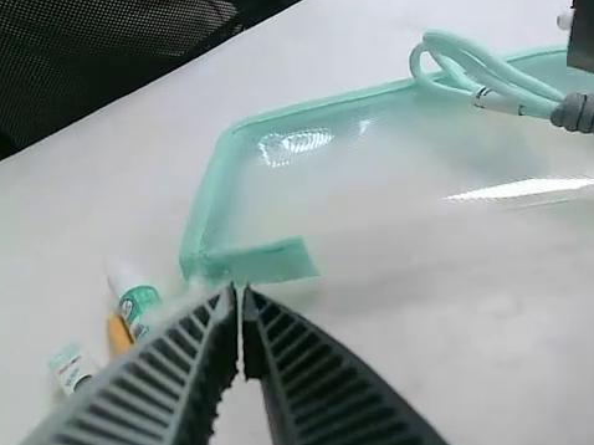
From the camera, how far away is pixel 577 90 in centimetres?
28.5

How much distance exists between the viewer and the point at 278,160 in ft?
1.019

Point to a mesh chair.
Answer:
(57, 8)

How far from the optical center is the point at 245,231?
0.279 metres

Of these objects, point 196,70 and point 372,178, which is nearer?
point 372,178

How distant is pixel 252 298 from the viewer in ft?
0.428

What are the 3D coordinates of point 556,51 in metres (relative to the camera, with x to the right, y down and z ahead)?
(0.136, -0.090, 0.300)

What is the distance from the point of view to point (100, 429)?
9.1 cm

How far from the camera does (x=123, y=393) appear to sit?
0.098m

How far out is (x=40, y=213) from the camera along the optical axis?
339 mm

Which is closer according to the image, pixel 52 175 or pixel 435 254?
pixel 435 254

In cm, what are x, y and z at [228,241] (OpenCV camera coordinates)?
(-3.4, 1.0, 27.8)

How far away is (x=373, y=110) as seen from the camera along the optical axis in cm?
31.7

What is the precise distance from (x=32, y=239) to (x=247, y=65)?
0.614ft

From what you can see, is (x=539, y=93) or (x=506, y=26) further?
(x=506, y=26)

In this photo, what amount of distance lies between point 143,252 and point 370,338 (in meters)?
0.129

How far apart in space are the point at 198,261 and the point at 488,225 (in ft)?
0.430

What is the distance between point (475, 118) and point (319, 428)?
23.1cm
